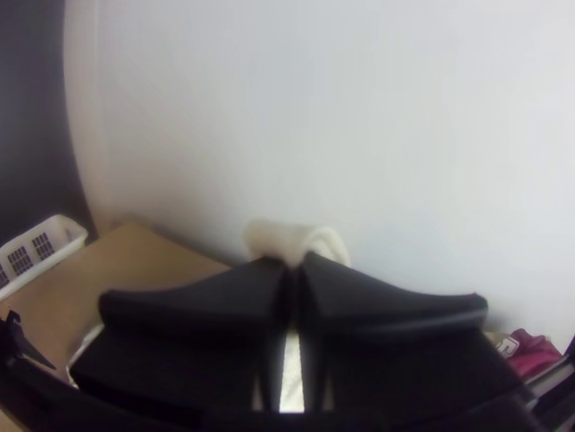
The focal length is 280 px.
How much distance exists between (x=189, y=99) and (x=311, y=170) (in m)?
0.37

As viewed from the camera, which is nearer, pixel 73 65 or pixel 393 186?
pixel 393 186

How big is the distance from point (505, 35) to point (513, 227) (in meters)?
0.36

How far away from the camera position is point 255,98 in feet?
1.77

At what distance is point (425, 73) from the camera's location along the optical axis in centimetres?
37.2

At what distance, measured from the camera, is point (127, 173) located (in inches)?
36.39

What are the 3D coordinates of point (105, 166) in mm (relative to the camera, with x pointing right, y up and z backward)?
(-813, 193, -1016)

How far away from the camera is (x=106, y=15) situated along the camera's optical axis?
652mm

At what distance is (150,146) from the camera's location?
0.78m

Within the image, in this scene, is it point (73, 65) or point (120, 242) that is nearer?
point (120, 242)

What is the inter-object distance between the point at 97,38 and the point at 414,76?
113.4 cm

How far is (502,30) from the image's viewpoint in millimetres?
264

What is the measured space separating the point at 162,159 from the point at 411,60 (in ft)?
2.39

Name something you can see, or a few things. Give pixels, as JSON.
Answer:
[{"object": "t-shirt", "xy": [295, 237]}]

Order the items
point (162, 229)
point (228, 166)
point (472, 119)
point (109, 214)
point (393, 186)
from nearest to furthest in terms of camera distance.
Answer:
point (472, 119) → point (393, 186) → point (228, 166) → point (162, 229) → point (109, 214)

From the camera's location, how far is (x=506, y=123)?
0.34 m

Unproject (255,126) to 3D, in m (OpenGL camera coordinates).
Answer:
(-0.071, 0.194, -0.572)

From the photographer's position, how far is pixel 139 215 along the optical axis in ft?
3.30
